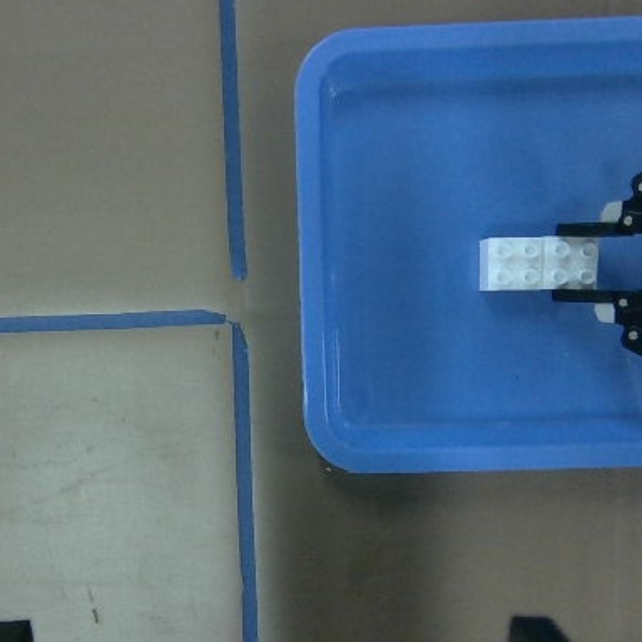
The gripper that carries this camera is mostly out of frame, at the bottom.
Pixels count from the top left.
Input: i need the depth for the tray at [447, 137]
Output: 489 mm.
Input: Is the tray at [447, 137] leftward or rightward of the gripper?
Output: Right.
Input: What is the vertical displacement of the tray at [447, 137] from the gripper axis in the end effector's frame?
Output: Up 155 mm.
